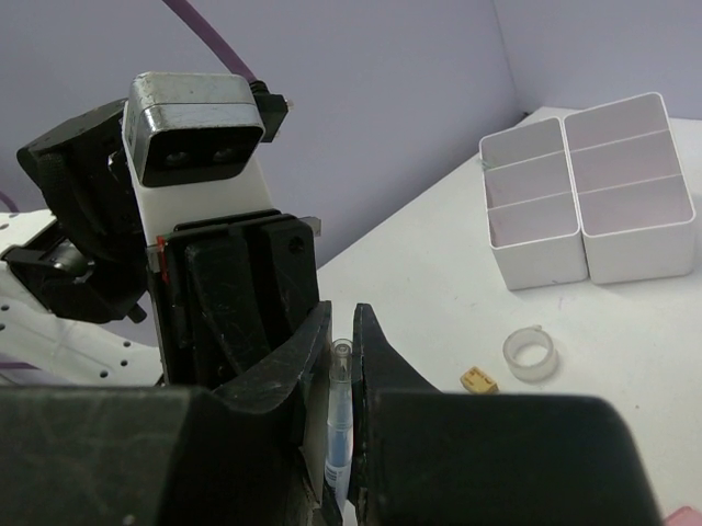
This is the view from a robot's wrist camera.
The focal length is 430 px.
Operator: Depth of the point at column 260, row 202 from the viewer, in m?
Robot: 0.188
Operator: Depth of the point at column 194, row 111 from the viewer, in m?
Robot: 0.139
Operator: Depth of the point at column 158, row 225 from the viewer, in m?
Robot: 0.166
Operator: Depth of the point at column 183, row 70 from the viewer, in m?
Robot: 0.585
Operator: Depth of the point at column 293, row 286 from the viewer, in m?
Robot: 0.176
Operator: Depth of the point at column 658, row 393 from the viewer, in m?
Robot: 0.350
